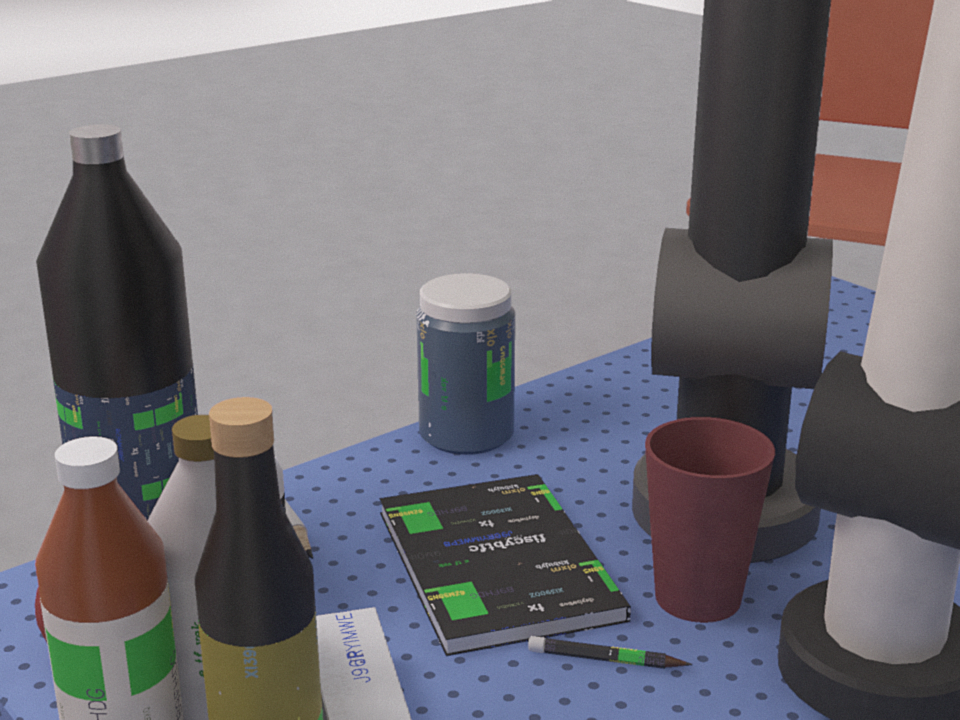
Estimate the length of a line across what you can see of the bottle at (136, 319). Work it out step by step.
Real size ≈ 8.6 cm
Opposite edges: (46, 333), (187, 312)
Size in the image = √((187 − 46)² + (333 − 312)²) = 143 px
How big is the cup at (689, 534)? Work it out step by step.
Real size ≈ 13.2 cm
Opposite edges: (672, 615), (716, 418)
Size in the image = √((716 − 672)² + (615 − 418)²) = 202 px
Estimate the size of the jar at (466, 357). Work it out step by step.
Real size ≈ 14.3 cm
Opposite edges: (466, 274), (466, 454)
Size in the image = 454 − 274 = 180 px
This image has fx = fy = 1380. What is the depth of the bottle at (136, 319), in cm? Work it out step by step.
Depth = focal length × real size ÷ size in the image = 1380 × 8.6 ÷ 143 = 83.0 cm
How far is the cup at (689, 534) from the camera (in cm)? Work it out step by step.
Depth = focal length × real size ÷ size in the image = 1380 × 13.2 ÷ 202 = 90.2 cm
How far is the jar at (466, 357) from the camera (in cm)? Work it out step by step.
Depth = focal length × real size ÷ size in the image = 1380 × 14.3 ÷ 180 = 109.6 cm
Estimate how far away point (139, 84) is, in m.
5.21
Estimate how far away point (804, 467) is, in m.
0.77
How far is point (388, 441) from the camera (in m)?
1.13
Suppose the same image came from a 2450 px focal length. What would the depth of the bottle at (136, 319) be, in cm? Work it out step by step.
Depth = focal length × real size ÷ size in the image = 2450 × 8.6 ÷ 143 = 147.3 cm
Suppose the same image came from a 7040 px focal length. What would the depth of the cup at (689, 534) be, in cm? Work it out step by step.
Depth = focal length × real size ÷ size in the image = 7040 × 13.2 ÷ 202 = 460.0 cm
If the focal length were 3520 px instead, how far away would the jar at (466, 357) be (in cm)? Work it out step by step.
Depth = focal length × real size ÷ size in the image = 3520 × 14.3 ÷ 180 = 279.6 cm
